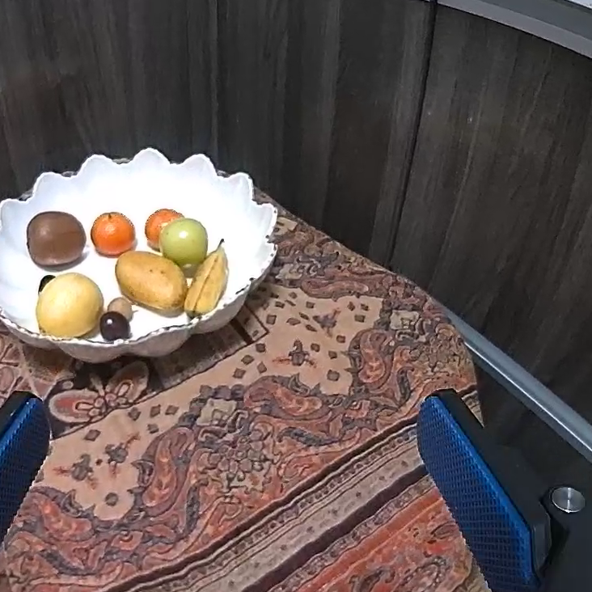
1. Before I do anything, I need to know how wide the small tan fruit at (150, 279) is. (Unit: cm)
4.7
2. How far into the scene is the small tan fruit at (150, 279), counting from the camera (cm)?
43.7
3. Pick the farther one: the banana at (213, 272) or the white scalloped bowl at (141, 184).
white scalloped bowl
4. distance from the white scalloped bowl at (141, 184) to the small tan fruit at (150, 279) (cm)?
16.0
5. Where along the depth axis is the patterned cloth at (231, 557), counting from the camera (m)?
0.278
